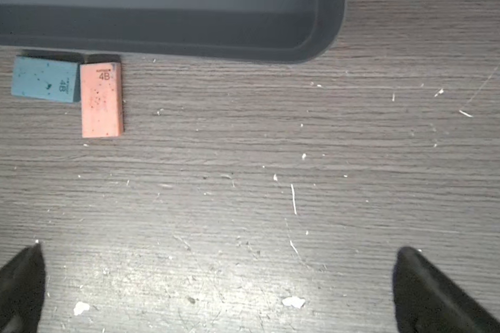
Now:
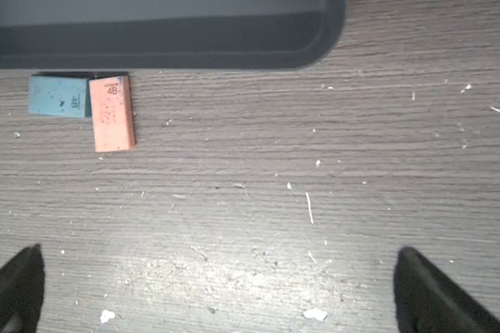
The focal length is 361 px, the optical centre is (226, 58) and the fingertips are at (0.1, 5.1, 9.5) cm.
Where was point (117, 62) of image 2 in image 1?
[110, 48]
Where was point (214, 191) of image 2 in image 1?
[201, 181]
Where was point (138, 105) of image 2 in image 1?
[129, 92]
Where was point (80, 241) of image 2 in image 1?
[57, 230]
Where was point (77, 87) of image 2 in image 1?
[66, 71]
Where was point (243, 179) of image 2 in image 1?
[230, 170]
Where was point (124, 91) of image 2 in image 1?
[116, 78]
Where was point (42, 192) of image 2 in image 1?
[18, 178]
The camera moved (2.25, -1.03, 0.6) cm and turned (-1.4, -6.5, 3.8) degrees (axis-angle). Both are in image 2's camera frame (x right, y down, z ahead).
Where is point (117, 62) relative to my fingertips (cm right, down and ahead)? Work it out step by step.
In image 1: (110, 48)
Lens distortion: small
Without the rotation = (110, 48) rotated by (1.4, 6.5, -3.8) degrees = (153, 46)
Shift in x = 153 − 117 = 36 px
Pixels from centre = 153 − 226 = -73 px
Depth = (focal length × move right − pixels from centre × move ahead) / shift = (361 × 2.25 − (-73) × 0.6) / 36 = (812.25 − (-43.8)) / 36 = 856.05 / 36 = 23.8 cm
Right of the camera = (x − centre x) × depth / focal length = (117 − 226) × 23.8 / 361 = -7.2 cm
Down from the camera = (y − centre y) × depth / focal length = (62 − 58) × 23.8 / 361 = 0.3 cm
Offset = (right, down, depth) − fingertips = (-7.2, 0.3, 23.8) − (0.1, 5.1, 9.5) = (-7.3, -4.8, 14.3) cm
Between the fingers? no
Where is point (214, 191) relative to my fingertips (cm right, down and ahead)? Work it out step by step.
In image 1: (201, 181)
Lens distortion: small
Without the rotation = (201, 181) rotated by (1.4, 6.5, -3.8) degrees = (250, 171)
Shift in x = 250 − 214 = 36 px
Pixels from centre = 250 − 226 = 24 px
Depth = (focal length × move right − pixels from centre × move ahead) / shift = (361 × 2.25 − 24 × 0.6) / 36 = (812.25 − 14.4) / 36 = 797.85 / 36 = 22.2 cm
Right of the camera ≈ -0.7 cm
Down from the camera ≈ 7.7 cm
Offset = (right, down, depth) − fingertips = (-0.7, 7.7, 22.2) − (0.1, 5.1, 9.5) = (-0.8, 2.6, 12.7) cm
Between the fingers? no
